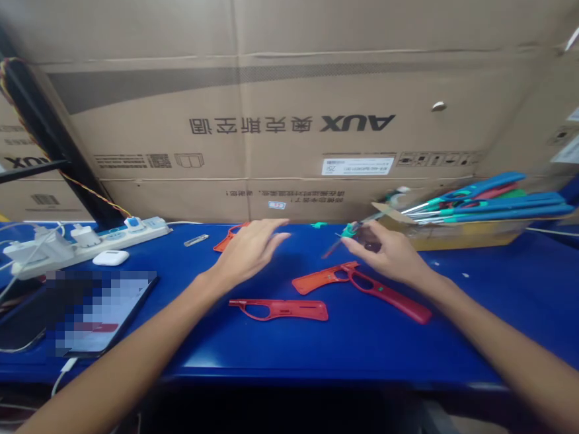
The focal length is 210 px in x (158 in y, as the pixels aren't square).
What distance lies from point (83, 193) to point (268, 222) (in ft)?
1.557

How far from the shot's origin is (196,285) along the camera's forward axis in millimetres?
282

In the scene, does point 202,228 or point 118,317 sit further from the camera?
point 202,228

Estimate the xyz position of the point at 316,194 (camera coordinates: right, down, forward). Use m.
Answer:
(0.063, -0.073, 0.525)

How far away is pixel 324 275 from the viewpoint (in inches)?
16.02

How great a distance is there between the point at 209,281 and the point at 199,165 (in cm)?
32.6

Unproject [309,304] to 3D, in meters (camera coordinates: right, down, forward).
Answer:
(0.030, 0.183, 0.346)

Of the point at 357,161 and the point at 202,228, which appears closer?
the point at 357,161

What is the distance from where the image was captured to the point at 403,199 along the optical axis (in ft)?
1.723

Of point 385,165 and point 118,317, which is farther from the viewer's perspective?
point 385,165

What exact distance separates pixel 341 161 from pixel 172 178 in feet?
1.254

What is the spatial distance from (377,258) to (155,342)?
0.304m

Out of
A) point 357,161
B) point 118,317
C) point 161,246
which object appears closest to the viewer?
point 118,317

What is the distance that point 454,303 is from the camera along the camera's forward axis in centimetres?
28.9

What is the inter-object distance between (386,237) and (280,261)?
0.683 feet

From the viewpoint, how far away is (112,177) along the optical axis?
455 millimetres

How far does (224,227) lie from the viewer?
581mm

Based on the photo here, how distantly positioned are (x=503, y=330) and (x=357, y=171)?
14.82 inches

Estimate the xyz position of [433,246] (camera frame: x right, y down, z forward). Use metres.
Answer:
(0.303, 0.082, 0.493)

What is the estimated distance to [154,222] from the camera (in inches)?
19.66

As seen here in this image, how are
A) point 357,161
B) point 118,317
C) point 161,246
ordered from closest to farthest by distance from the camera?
point 118,317, point 357,161, point 161,246

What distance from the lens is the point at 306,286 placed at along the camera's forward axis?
38.0 centimetres

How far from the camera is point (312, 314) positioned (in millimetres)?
327
